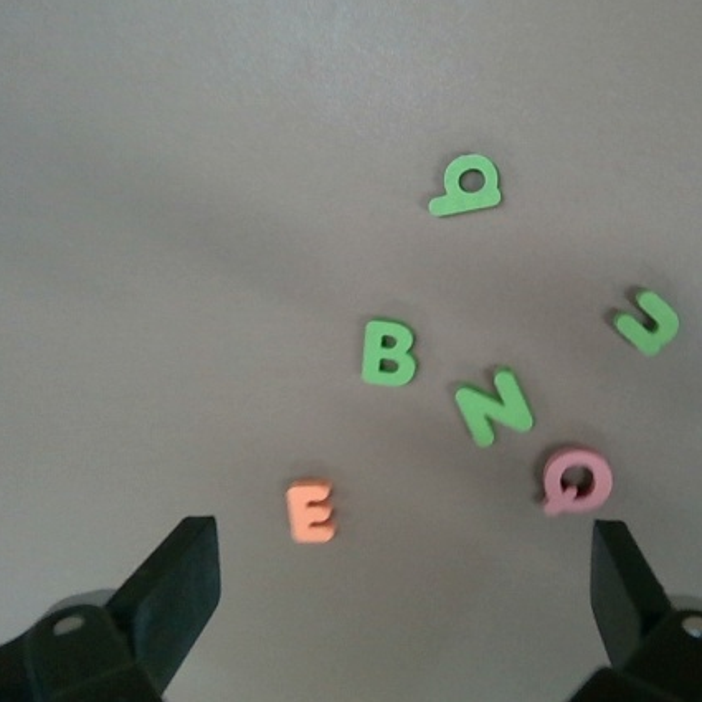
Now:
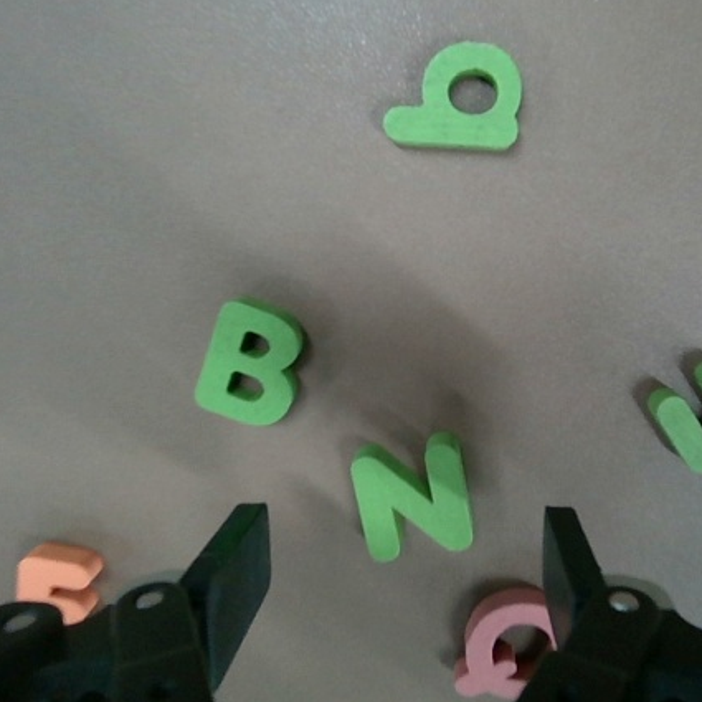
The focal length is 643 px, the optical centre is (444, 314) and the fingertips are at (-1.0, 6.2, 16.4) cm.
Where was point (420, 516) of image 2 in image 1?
[500, 416]
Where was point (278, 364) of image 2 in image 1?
[403, 349]
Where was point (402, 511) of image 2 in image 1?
[489, 415]
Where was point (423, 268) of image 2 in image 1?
[468, 278]
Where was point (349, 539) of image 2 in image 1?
[462, 439]
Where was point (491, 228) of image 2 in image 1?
[500, 247]
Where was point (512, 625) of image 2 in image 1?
[569, 466]
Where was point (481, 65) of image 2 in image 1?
[472, 166]
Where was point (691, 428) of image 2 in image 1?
[639, 331]
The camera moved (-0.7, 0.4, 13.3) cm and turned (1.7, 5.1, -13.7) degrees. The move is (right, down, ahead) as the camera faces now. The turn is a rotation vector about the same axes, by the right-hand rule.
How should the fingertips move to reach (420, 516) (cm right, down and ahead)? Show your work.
Same point in image 1: (500, 416)
Lens distortion: small
With the camera's turn undone = (500, 416) rotated by (-1.7, -5.1, 13.7) degrees = (415, 439)
Parallax in y = 439 - 516 = -77 px
Pixels from centre = 439 - 314 = 125 px
Depth = (focal length · move down - pixels from centre · move ahead) / parallax = (643 · 0.4 - 125 · 13.3) / (-77) = (257.2 - 1662.5) / (-77) = -1405.3 / (-77) = 18.3 cm
Right of the camera = (x - centre x) · depth / focal length = (420 - 444) · 18.3 / 643 = -0.7 cm
Down from the camera = (y - centre y) · depth / focal length = (516 - 314) · 18.3 / 643 = 5.7 cm
Offset = (right, down, depth) - fingertips = (-0.7, 5.7, 18.3) - (-1.0, 6.2, 16.4) = (0.3, -0.5, 1.9) cm
If I closed now, would that point be between the fingertips? no
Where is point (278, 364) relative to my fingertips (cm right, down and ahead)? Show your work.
Same point in image 1: (403, 349)
Lens distortion: small
With the camera's turn undone = (403, 349) rotated by (-1.7, -5.1, 13.7) degrees = (336, 351)
Parallax in x = 336 - 278 = 58 px
Pixels from centre = 336 - 444 = -108 px
Depth = (focal length · move right - pixels from centre · move ahead) / parallax = (643 · (-0.7) - (-108) · 13.3) / 58 = (-450.1 - (-1436.4)) / 58 = 986.3 / 58 = 17.0 cm
Right of the camera = (x - centre x) · depth / focal length = (278 - 444) · 17.0 / 643 = -4.4 cm
Down from the camera = (y - centre y) · depth / focal length = (364 - 314) · 17.0 / 643 = 1.3 cm
Offset = (right, down, depth) - fingertips = (-4.4, 1.3, 17.0) - (-1.0, 6.2, 16.4) = (-3.4, -4.9, 0.6) cm
If I closed now, would that point be between the fingertips? no
